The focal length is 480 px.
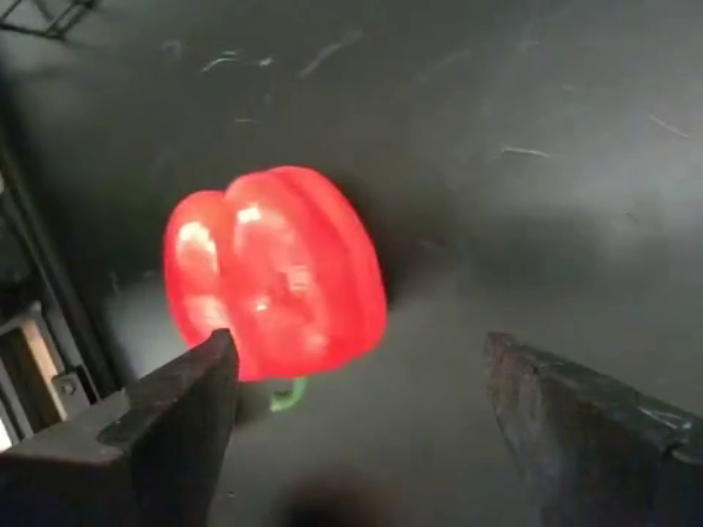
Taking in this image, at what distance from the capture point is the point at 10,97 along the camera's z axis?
24.5 cm

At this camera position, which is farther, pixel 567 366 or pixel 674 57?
pixel 674 57

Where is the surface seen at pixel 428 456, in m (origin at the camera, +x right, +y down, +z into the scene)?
(0.036, 0.091, 0.225)

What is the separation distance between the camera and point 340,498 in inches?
9.39

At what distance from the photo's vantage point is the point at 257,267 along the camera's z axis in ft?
0.525

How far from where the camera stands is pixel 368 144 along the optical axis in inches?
8.20

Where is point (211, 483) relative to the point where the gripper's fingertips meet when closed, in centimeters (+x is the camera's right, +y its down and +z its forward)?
(-2.9, 2.1, -2.4)

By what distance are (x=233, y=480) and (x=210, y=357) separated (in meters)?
0.195

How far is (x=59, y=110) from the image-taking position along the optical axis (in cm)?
24.0

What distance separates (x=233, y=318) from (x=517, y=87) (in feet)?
0.466

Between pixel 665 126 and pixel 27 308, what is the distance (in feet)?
0.993

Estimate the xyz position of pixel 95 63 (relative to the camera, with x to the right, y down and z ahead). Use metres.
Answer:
(-0.129, -0.101, 0.231)

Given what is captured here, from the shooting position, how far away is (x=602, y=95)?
0.187 meters

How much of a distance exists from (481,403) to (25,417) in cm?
24.5

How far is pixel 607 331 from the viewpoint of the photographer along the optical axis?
7.85 inches

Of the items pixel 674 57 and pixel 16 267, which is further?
pixel 16 267

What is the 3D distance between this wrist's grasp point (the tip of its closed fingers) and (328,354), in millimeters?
56

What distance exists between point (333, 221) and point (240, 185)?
35 millimetres

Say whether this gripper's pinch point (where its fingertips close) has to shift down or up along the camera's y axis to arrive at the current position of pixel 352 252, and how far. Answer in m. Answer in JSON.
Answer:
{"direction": "up", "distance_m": 0.024}

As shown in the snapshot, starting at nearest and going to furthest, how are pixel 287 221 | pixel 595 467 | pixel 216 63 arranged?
1. pixel 595 467
2. pixel 287 221
3. pixel 216 63

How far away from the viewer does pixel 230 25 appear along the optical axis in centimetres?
21.4

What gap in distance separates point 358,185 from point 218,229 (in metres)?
0.073

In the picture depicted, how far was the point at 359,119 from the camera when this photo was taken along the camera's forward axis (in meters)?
0.208

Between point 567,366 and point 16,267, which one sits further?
point 16,267

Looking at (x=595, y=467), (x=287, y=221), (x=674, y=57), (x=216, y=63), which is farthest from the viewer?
(x=216, y=63)

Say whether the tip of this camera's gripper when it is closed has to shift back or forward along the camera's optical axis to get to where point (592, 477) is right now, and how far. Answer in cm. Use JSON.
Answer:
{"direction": "back", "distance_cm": 3.8}

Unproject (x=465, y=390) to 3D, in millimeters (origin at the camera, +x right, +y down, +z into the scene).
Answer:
(51, 57, 216)
